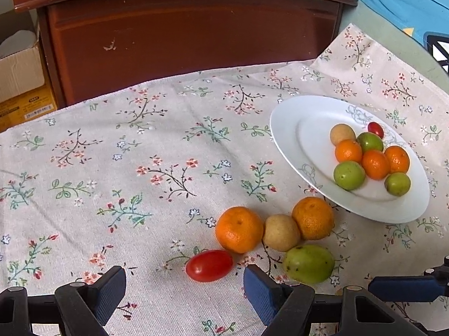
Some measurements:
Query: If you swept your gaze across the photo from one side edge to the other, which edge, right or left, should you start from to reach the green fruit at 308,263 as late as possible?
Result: left
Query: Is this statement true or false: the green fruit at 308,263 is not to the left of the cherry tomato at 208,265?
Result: true
